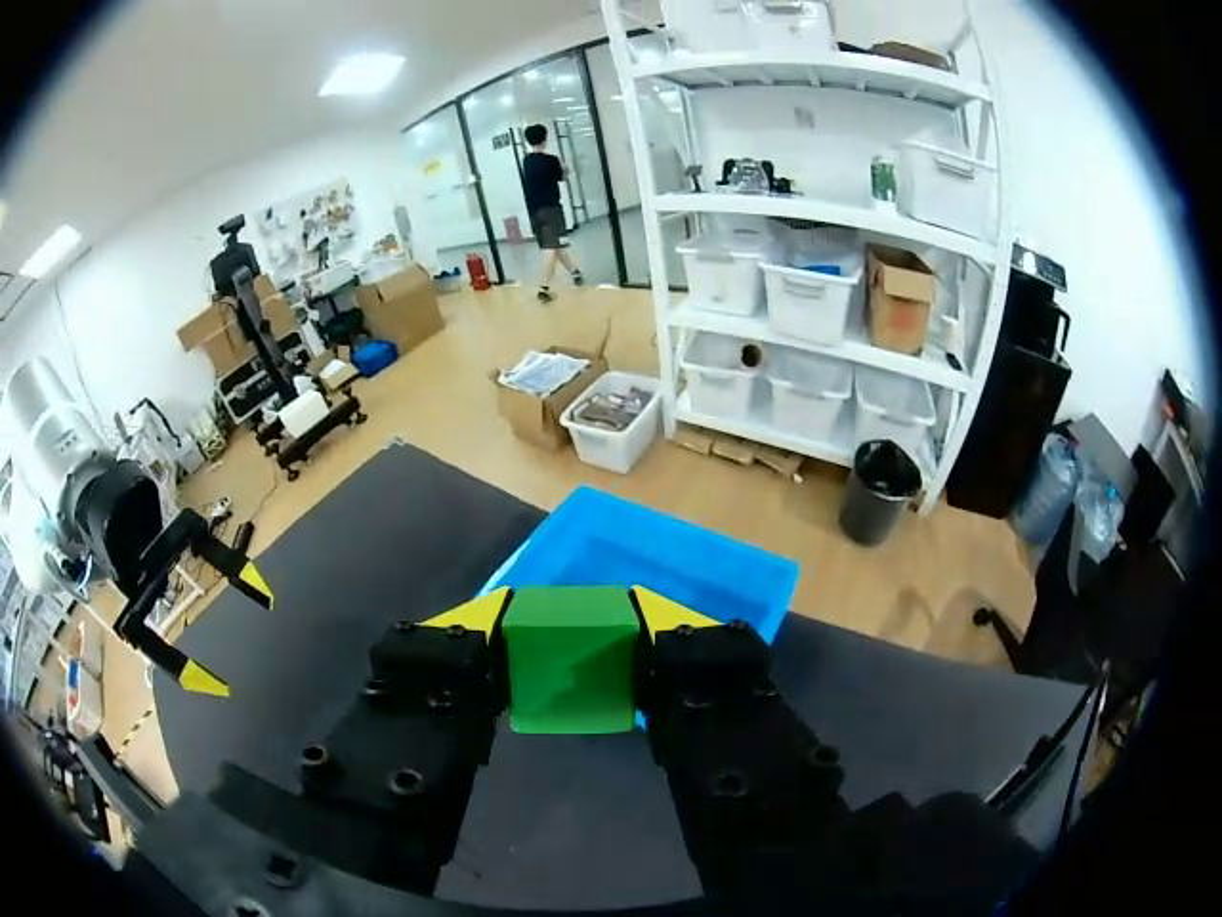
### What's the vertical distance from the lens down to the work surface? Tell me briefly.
It's 34.7 centimeters up.

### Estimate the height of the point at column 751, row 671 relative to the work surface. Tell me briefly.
Its height is 26.1 centimeters.

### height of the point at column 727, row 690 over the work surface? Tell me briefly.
It's 26.1 centimeters up.

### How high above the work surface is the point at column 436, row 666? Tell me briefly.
Its height is 27.5 centimeters.

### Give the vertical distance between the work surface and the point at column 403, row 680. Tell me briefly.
It's 27.4 centimeters up.

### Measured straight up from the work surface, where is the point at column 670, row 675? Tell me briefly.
Its height is 26.3 centimeters.

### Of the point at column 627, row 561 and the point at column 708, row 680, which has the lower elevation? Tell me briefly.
It's the point at column 627, row 561.

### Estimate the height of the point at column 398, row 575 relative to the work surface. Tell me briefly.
It's 0.0 centimeters up.

